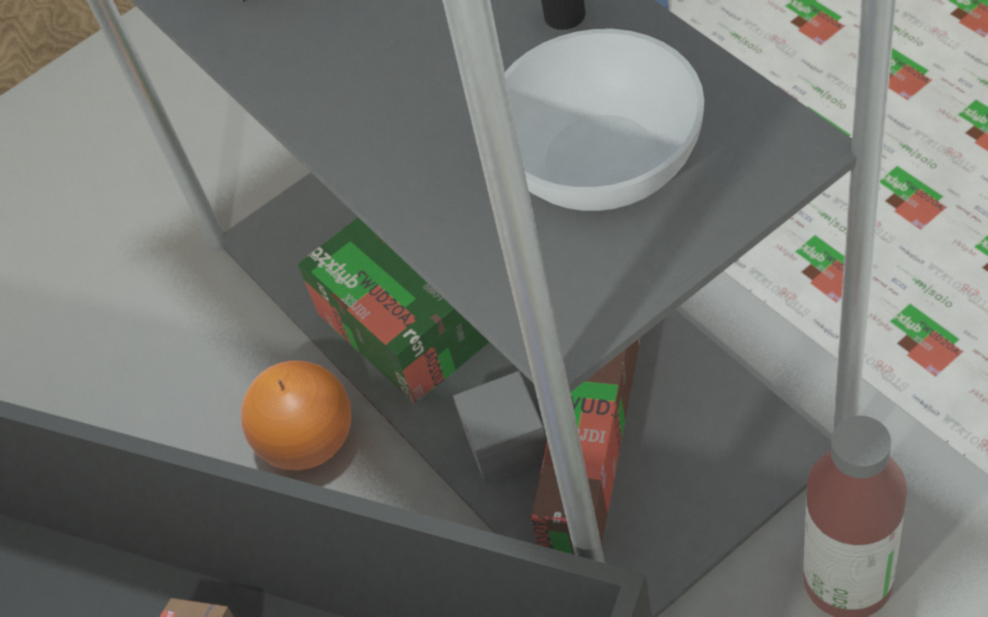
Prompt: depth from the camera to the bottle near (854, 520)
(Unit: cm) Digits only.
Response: 81

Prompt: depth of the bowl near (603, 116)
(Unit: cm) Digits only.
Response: 76

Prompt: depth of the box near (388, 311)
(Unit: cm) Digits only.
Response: 101

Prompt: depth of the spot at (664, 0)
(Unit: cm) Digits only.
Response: 247

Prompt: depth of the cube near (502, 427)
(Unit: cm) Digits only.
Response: 96

